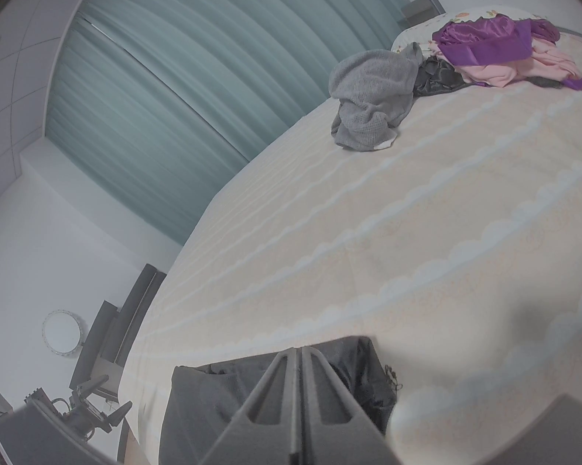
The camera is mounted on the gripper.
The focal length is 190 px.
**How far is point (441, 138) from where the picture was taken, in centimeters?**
Depth: 17.6cm.

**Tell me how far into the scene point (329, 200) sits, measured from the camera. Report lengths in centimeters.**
The camera is 25.1cm from point (329, 200).

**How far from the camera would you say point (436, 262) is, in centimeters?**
Somewhere near 11.1cm.

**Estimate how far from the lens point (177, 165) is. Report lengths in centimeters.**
162.0cm or so.

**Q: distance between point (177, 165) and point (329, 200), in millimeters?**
Best guess: 1866mm.

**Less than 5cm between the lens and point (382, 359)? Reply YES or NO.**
NO.

